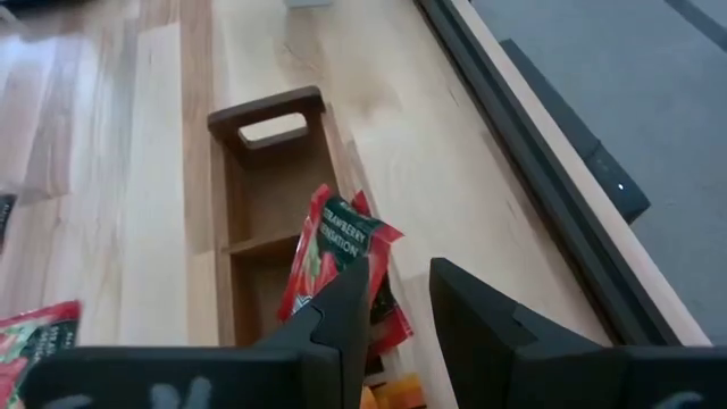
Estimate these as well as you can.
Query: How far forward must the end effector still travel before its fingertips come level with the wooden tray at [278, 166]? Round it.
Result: about 6 in
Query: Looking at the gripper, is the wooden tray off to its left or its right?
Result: left
